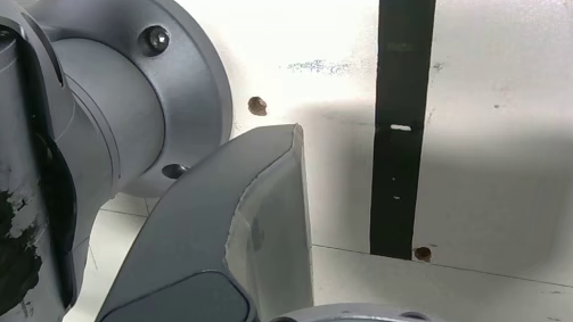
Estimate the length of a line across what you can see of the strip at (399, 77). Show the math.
True span ≈ 2.0 cm
Endpoints: (376, 75), (429, 80)
Apparent span = √((429 − 376)² + (80 − 75)²) = 53 px
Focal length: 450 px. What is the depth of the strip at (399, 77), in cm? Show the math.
Depth = focal length × true span / apparent span = 450 × 2.0 / 53 = 17.0 cm
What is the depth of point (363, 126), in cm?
18.8
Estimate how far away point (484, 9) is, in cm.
15.4
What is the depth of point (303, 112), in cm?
19.3
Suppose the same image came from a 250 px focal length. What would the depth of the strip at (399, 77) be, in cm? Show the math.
Depth = focal length × true span / apparent span = 250 × 2.0 / 53 = 9.4 cm
